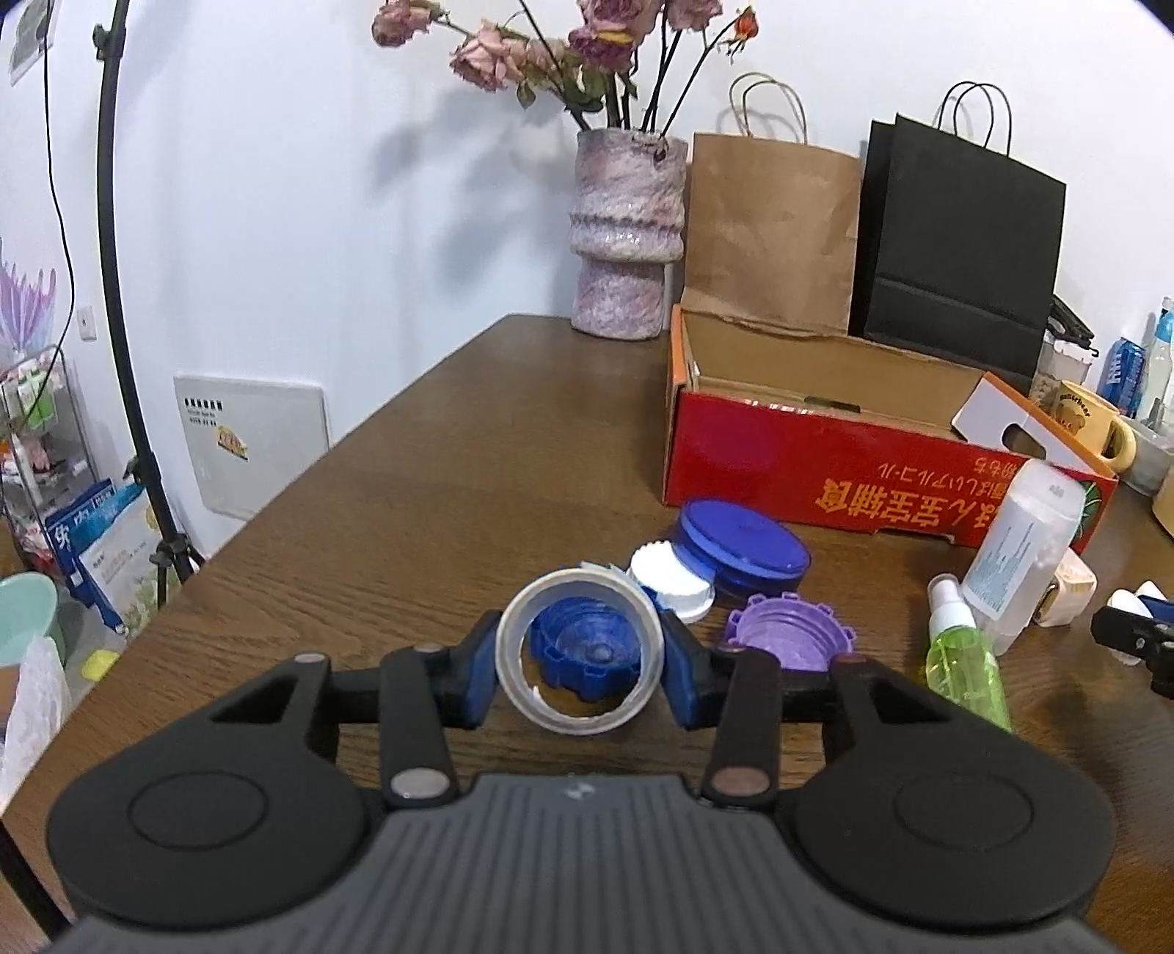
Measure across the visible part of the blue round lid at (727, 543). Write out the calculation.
Physical size ≈ 6.0 cm
Endpoints: (678, 519), (800, 580)
Size in the image = √((800 - 678)² + (580 - 519)²) = 136 px
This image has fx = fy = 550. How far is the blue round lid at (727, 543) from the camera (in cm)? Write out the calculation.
Depth = focal length · physical size / size in the image = 550 · 6.0 / 136 = 24.3 cm
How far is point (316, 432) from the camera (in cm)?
88.3
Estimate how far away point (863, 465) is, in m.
0.268
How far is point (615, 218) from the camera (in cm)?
52.3
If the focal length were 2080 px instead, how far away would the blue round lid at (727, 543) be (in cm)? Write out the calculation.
Depth = focal length · physical size / size in the image = 2080 · 6.0 / 136 = 91.8 cm
